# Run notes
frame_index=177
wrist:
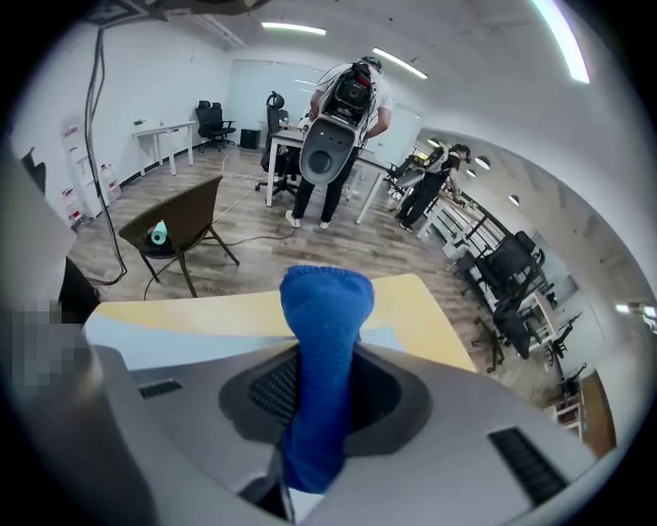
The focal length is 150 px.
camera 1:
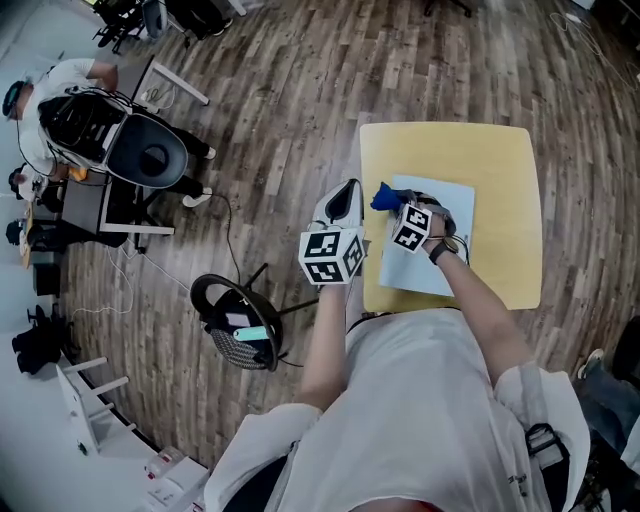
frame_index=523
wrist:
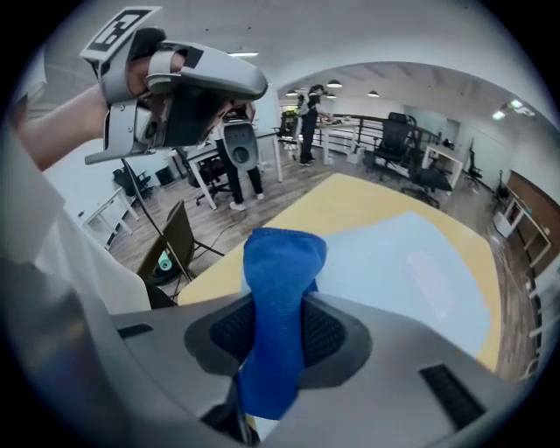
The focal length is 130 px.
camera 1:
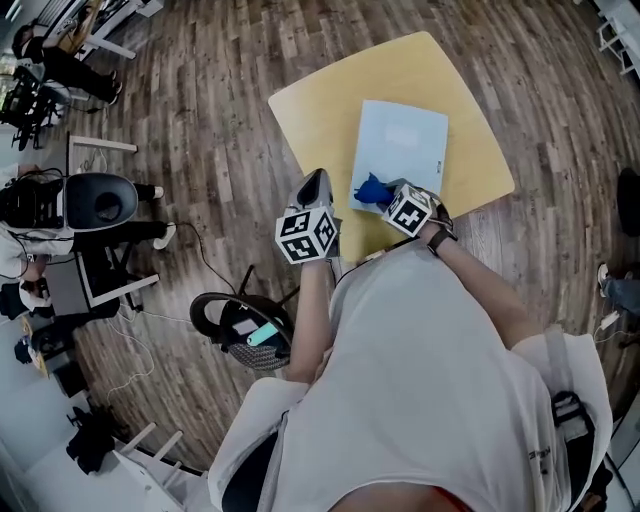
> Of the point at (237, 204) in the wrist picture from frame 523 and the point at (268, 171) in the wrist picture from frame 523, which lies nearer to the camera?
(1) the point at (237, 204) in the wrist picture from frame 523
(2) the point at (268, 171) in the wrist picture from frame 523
(1) the point at (237, 204) in the wrist picture from frame 523
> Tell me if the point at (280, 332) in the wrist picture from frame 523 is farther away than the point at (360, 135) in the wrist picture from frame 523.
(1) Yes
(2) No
(2) No
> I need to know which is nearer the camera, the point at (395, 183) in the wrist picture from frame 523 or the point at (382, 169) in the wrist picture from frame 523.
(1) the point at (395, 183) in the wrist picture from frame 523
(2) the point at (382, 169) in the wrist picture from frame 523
(1) the point at (395, 183) in the wrist picture from frame 523
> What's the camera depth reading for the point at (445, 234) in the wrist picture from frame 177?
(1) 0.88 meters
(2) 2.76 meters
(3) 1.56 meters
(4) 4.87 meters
(2) 2.76 meters
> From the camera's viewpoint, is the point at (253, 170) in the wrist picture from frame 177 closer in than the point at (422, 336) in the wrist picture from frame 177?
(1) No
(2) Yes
(1) No
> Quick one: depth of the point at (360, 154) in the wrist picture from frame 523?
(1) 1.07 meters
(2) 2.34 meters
(2) 2.34 meters
